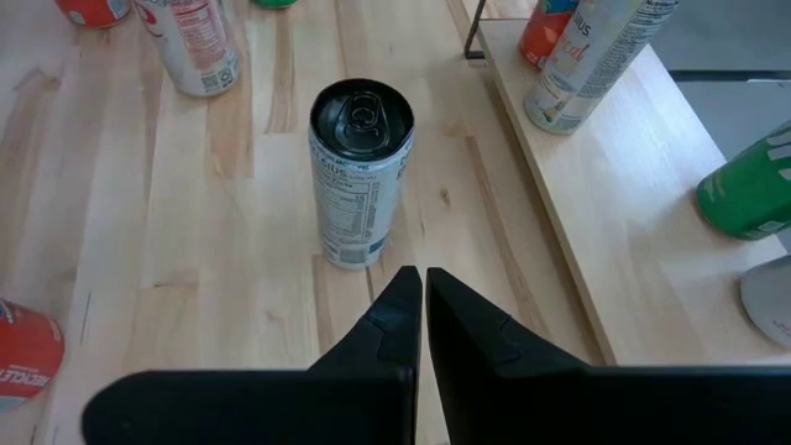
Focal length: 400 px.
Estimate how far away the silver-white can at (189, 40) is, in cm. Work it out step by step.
True span ≈ 6.5 cm
Edge pixels: (161, 55), (227, 22)
Span in pixels = √((227 − 161)² + (55 − 22)²) = 74 px
Depth = focal length × true span ÷ span in pixels = 400 × 6.5 ÷ 74 = 35.1 cm
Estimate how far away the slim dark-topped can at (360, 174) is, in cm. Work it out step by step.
True span ≈ 5.0 cm
Edge pixels: (314, 174), (403, 174)
Span in pixels = 403 − 314 = 89 px
Depth = focal length × true span ÷ span in pixels = 400 × 5.0 ÷ 89 = 22.5 cm
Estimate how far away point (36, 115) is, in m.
0.365
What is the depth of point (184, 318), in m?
0.301
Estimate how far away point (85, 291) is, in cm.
30.1
